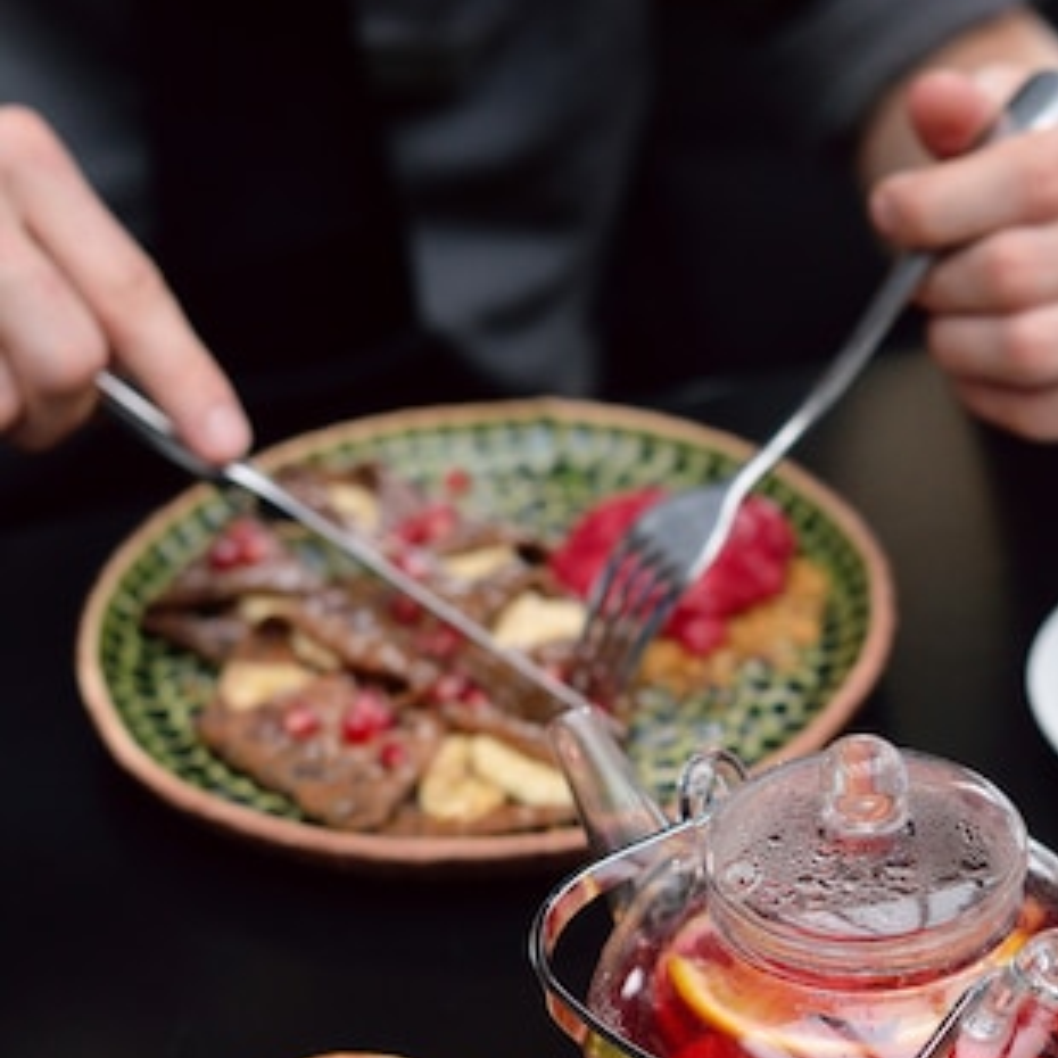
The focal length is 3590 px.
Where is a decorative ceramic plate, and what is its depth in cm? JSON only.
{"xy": [544, 503], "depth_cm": 118.9}
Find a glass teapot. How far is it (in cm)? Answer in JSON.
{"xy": [844, 1011], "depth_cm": 82.4}
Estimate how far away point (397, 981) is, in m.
0.967
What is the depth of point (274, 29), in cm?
132.5
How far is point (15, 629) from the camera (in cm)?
113.9
